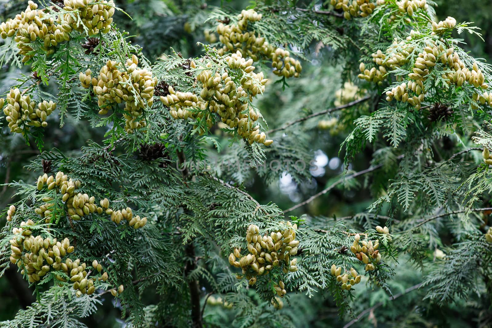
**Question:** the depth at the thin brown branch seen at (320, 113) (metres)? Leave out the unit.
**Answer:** 0.464

